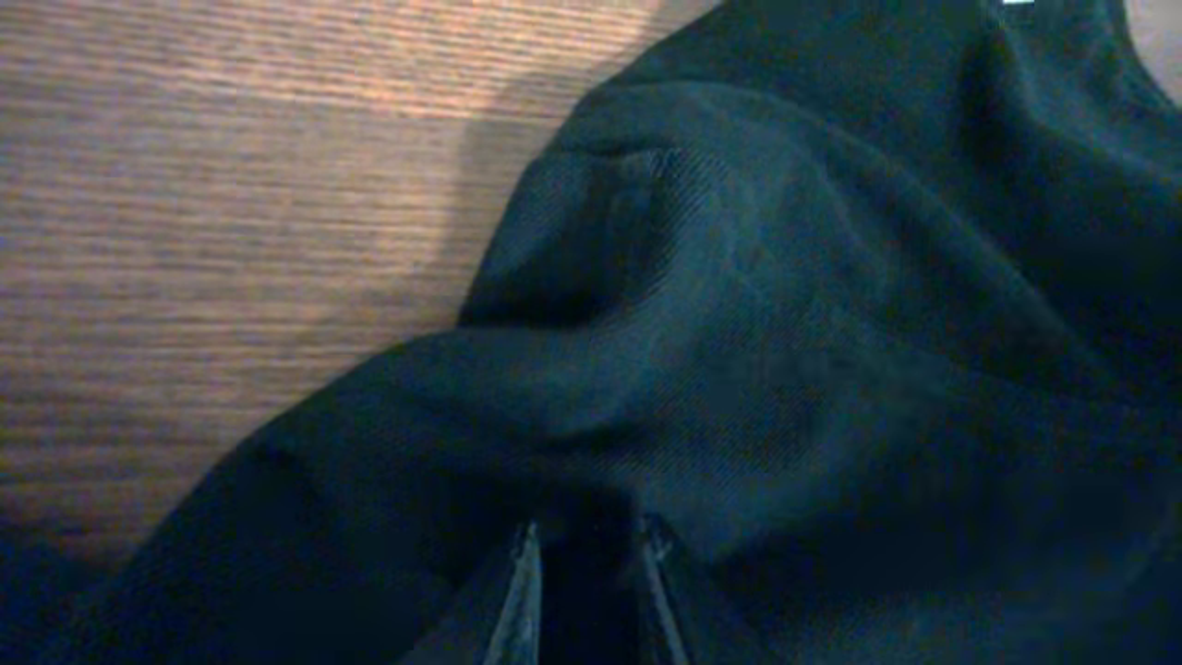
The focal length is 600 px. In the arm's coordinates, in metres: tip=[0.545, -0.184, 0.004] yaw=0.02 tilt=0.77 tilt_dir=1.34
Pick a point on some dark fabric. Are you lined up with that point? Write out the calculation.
Dark fabric: pixel (815, 340)
Where the gripper would land if it went straight down: (575, 543)
Offset right in the picture ≈ 0.050 m
Offset up in the picture ≈ 0.040 m
Picture right, in the arm's axes = (cos(yaw), sin(yaw)) = (cos(0.02), sin(0.02)) = (1.000, 0.020)
Picture up, in the arm's axes = (-sin(yaw), cos(yaw)) = (-0.020, 1.000)
Move = offset right × picture right + offset up × picture up = 0.050 × (1.000, 0.020) + 0.040 × (-0.020, 1.000) = (0.049, 0.041) m
New position = tip + move = (0.545, -0.184) + (0.049, 0.041) = (0.594, -0.143) m
Length of the move = √(0.049² + 0.041²) = 0.064 m
Lined up (within 0.02 m)? 0.064 ≥ 0.02, so no
